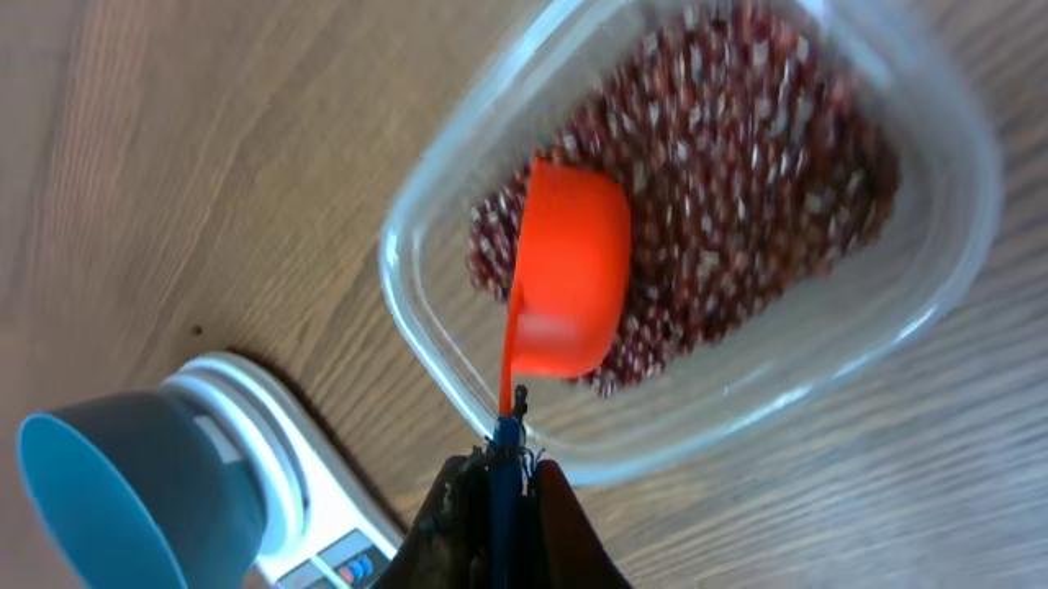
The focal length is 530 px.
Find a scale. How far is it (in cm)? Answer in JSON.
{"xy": [333, 539], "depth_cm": 34.7}
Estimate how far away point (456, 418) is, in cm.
29.2
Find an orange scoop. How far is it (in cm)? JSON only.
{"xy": [573, 251], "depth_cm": 15.3}
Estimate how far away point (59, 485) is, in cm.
35.5
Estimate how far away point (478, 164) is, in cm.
16.6
